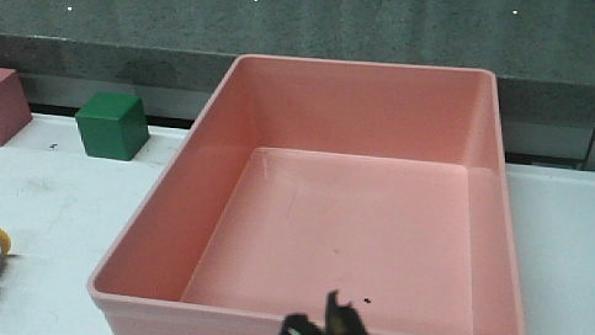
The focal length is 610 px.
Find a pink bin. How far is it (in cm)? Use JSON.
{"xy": [349, 176], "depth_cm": 58.2}
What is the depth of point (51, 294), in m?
0.47
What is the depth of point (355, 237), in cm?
51.5
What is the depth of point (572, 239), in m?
0.52
